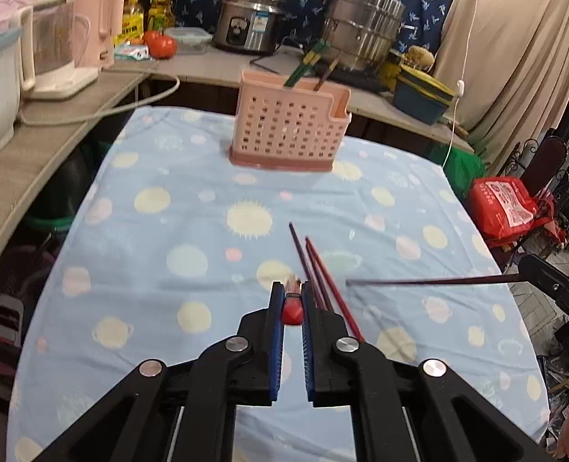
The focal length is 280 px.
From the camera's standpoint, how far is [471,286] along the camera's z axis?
0.381 meters

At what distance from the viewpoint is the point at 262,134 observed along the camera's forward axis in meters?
0.421

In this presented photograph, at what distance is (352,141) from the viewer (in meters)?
0.615

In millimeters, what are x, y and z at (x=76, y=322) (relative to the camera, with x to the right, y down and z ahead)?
(-215, 97, 222)

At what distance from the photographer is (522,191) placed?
995 millimetres

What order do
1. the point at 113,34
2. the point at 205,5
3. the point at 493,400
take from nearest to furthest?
the point at 493,400
the point at 113,34
the point at 205,5

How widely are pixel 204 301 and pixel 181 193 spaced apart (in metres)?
0.172

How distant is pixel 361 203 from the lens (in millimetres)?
456

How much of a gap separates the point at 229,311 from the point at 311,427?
0.145 meters

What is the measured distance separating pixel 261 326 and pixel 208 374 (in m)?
0.030

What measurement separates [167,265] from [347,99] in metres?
0.390

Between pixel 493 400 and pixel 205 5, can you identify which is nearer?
pixel 493 400

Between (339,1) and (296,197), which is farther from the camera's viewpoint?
(339,1)

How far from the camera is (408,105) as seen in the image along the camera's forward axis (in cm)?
80.8

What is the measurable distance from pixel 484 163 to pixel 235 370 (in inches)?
63.99

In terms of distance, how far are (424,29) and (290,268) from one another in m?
1.253

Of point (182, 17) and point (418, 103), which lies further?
point (182, 17)

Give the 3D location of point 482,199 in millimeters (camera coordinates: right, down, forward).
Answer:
(813, -118, 946)

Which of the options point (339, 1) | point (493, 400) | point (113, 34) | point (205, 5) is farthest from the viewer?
point (205, 5)

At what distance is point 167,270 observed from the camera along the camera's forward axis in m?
0.296

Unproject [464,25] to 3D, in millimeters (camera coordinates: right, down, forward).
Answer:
(784, -883, 789)

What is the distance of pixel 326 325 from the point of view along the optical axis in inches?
3.54

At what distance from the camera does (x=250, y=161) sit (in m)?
0.457
